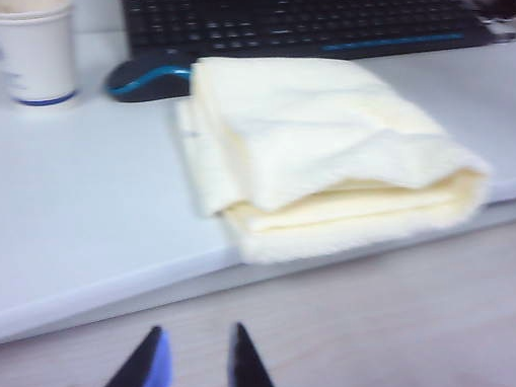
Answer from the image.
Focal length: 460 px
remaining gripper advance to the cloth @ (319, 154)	20.0 cm
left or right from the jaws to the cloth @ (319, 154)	Right
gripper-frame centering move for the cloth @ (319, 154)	Right by 5.6 cm, down by 7.0 cm
